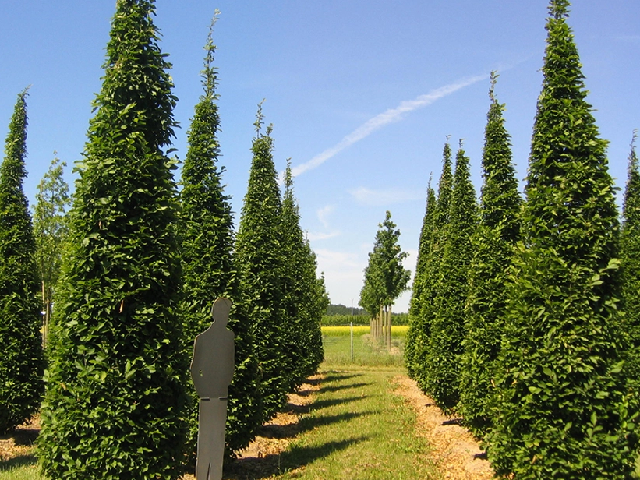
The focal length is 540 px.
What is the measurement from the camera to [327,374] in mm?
27854

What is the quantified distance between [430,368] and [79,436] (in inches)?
404

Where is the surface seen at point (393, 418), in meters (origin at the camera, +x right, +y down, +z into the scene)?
(2.04, 5.00, 15.02)

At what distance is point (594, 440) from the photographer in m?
6.16

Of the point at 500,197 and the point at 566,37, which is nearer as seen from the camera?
the point at 566,37

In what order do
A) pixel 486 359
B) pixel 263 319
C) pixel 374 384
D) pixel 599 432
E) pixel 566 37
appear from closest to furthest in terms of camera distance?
pixel 599 432
pixel 566 37
pixel 486 359
pixel 263 319
pixel 374 384

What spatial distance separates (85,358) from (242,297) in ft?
13.2

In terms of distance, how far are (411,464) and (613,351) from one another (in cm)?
511

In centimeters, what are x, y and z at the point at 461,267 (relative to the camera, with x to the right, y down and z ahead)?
(360, 72, 1400)

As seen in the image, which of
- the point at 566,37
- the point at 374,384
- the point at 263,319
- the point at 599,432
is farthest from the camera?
the point at 374,384

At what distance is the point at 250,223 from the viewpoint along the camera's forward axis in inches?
550

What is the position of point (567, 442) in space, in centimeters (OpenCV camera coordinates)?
(284, 233, 626)

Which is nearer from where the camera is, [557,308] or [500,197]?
[557,308]

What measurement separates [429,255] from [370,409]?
20.1 ft

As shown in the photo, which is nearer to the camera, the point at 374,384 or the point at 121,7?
the point at 121,7

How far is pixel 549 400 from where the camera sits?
6457mm

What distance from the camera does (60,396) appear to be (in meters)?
5.76

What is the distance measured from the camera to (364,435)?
12.7 metres

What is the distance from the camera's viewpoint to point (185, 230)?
9.35 meters

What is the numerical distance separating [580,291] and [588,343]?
2.08 ft

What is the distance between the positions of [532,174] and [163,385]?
5.61m

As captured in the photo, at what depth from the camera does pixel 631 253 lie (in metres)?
16.5

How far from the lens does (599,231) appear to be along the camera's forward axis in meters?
6.78
